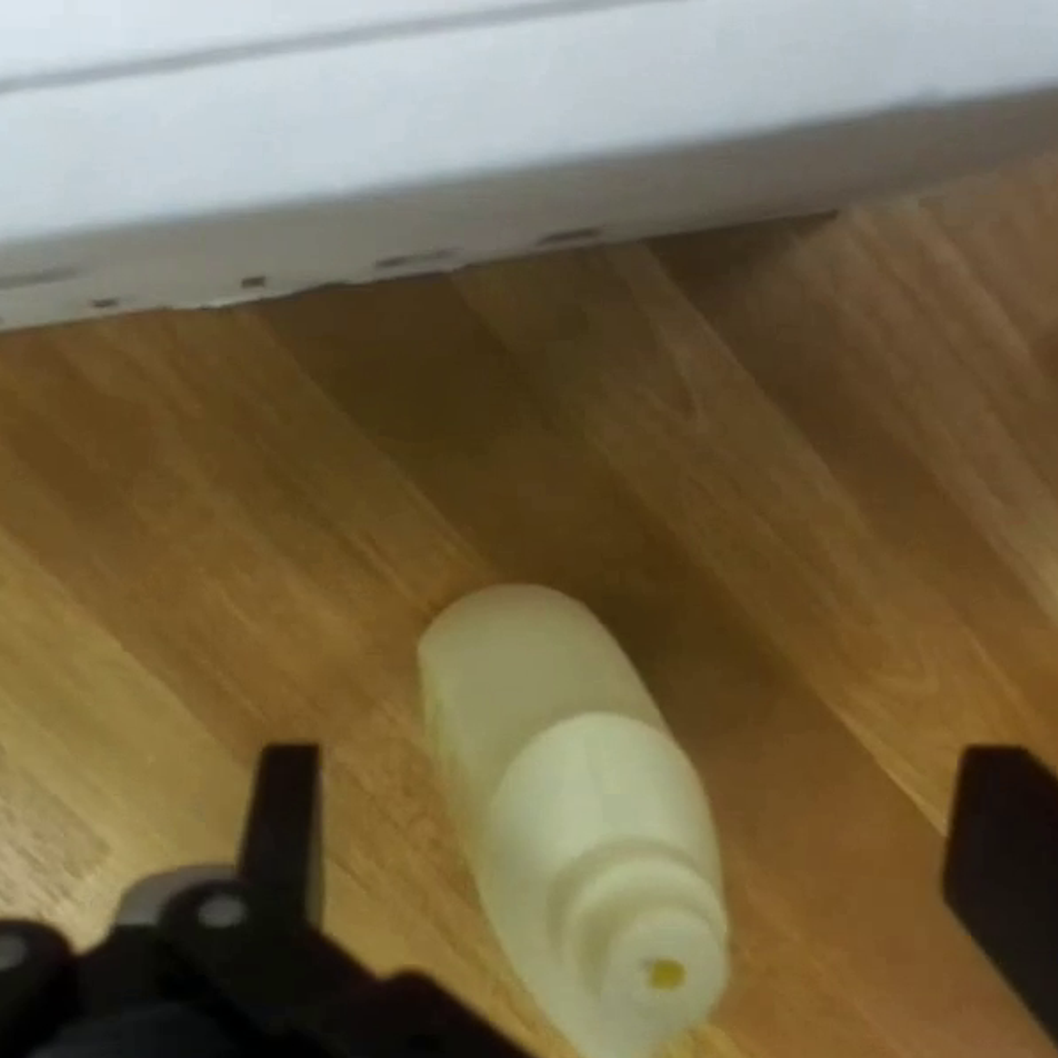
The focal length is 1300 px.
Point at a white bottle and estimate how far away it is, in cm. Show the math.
Location: (573, 791)
Edges: (471, 856), (697, 780)
Size in the image = √((697 − 471)² + (856 − 780)²) = 238 px
Actual size ≈ 2.7 cm
Depth = focal length × actual size / size in the image = 1300 × 2.7 / 238 = 14.7 cm
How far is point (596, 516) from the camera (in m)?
0.213
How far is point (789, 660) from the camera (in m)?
0.221
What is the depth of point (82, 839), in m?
0.217
